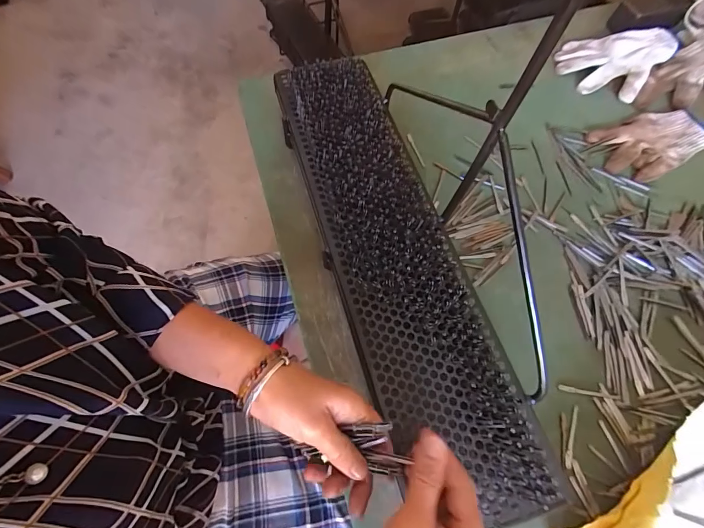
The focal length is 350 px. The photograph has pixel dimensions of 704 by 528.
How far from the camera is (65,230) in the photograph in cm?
27.9

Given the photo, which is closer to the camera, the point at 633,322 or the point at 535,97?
the point at 633,322

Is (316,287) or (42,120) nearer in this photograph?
(316,287)

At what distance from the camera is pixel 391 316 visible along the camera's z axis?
1.263 feet

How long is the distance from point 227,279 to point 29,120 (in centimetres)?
163.4

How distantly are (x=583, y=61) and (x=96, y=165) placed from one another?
159.9 cm

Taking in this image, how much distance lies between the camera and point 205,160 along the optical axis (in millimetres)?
1394

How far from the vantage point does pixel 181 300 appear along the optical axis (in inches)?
12.03

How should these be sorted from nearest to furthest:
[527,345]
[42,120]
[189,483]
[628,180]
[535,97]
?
[189,483], [527,345], [628,180], [535,97], [42,120]

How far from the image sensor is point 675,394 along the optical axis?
0.434 meters

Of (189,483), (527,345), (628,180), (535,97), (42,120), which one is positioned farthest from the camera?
(42,120)

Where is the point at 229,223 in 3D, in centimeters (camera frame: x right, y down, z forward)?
(-42.3, -14.3, 118.2)

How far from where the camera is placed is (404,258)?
39.8 centimetres

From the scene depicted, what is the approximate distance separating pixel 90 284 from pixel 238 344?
0.139m

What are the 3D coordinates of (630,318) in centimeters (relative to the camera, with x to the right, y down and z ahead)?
(35.6, 6.9, 46.9)

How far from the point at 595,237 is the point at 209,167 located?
1.322 metres

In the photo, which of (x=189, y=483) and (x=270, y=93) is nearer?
(x=189, y=483)

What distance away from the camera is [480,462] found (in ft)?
1.105

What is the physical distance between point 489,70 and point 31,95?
1.971 m

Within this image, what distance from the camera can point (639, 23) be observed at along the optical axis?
65.5cm

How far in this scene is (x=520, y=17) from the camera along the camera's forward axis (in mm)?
706

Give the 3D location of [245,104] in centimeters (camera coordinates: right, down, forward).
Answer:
(-20.0, -30.0, 63.9)

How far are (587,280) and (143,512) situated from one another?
546 millimetres
